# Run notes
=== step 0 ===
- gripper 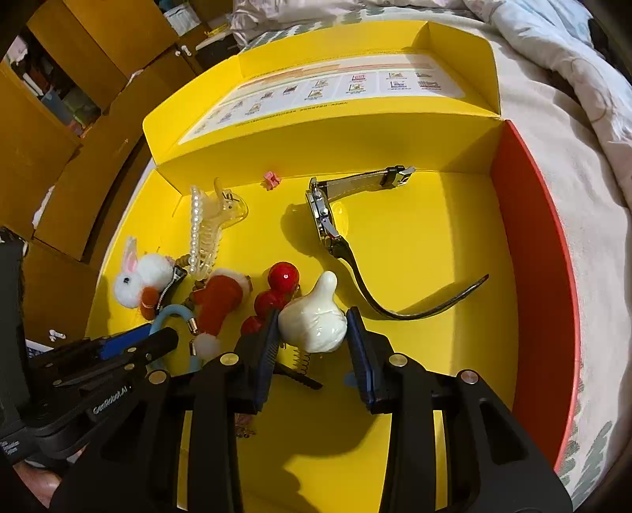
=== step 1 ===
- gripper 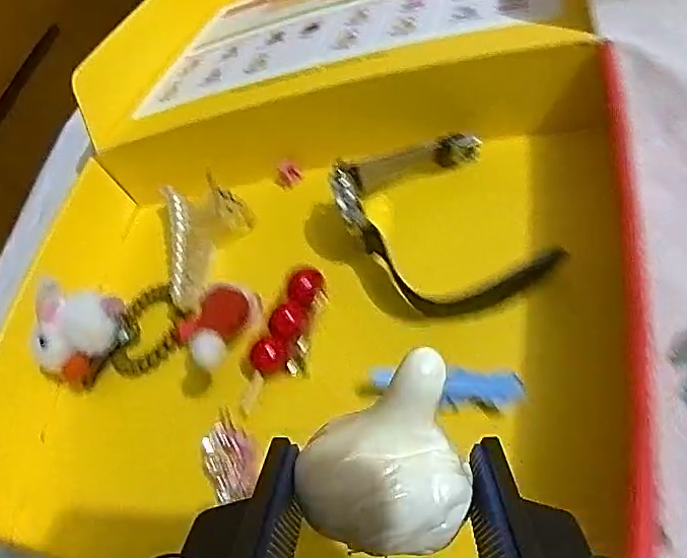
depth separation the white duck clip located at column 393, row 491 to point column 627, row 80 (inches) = 8
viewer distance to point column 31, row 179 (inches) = 45
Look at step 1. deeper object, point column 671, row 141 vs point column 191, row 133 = point column 191, row 133
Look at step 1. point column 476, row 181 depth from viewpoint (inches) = 12
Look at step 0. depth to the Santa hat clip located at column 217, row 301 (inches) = 5
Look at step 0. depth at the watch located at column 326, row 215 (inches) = 5
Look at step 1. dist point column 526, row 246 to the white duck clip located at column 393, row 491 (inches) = 7
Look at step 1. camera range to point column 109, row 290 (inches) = 15
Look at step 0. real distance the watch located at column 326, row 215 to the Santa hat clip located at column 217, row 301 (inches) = 3
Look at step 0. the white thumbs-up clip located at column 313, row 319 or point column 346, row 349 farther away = point column 346, row 349
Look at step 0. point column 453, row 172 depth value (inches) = 6
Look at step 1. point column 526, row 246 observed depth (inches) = 11
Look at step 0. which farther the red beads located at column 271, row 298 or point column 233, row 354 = red beads located at column 271, row 298
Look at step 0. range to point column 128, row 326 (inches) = 7
